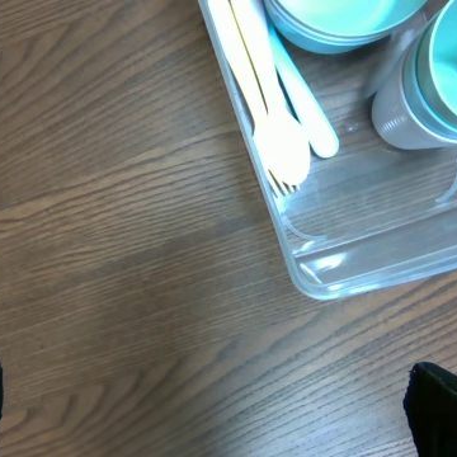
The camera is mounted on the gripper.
shift to point the jaws at the white spoon at (279, 133): right: 5.4cm, up: 0.1cm
jaw tips to the white spoon at (279, 133) forward along the approach axis: 23.7cm
fingertips to the container at (399, 215) along approach axis: 22.4cm
the container at (399, 215) left/right of gripper: right
